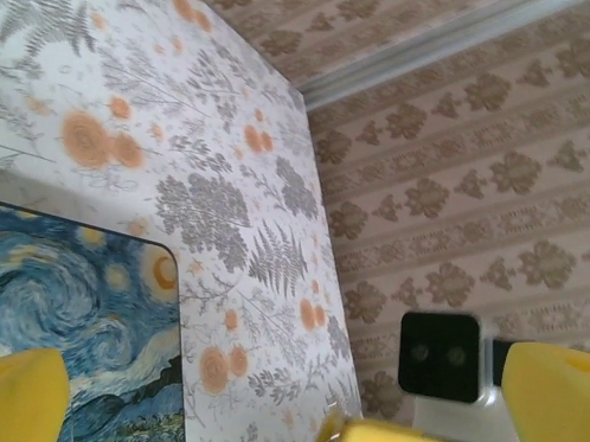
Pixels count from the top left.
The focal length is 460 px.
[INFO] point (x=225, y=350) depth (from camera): 43 cm
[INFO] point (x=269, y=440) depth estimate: 46 cm
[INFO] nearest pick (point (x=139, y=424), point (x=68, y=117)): Point (x=139, y=424)
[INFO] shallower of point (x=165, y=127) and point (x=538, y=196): Point (x=165, y=127)
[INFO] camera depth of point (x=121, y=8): 42 cm
